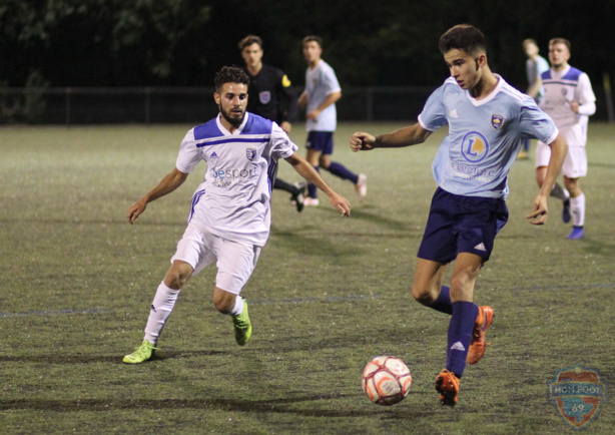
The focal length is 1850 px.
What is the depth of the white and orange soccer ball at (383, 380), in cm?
882.0
